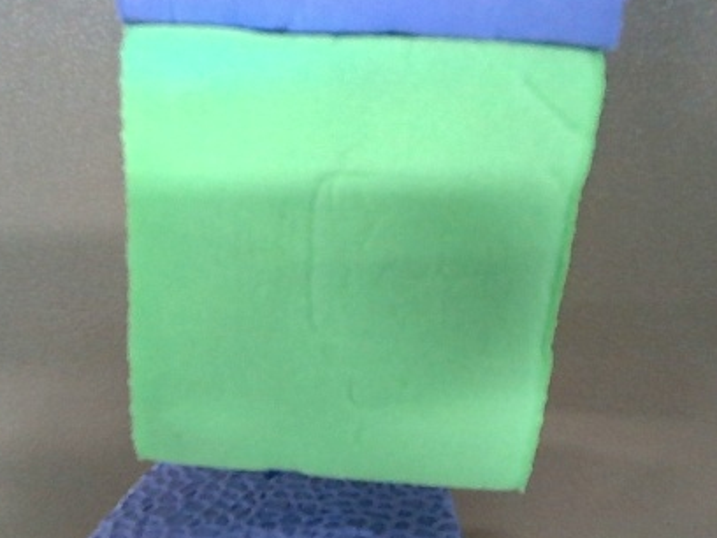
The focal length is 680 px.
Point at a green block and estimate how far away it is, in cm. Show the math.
Pixel: (352, 206)
Edge pixels: (339, 478), (364, 37)
Apparent span = √((364 − 339)² + (478 − 37)²) = 442 px
Physical span ≈ 5.8 cm
Distance = focal length × physical span ÷ apparent span = 680 × 5.8 ÷ 442 = 8.9 cm
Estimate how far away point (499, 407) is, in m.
0.092
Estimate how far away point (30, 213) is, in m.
0.152
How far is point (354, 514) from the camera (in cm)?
11.1
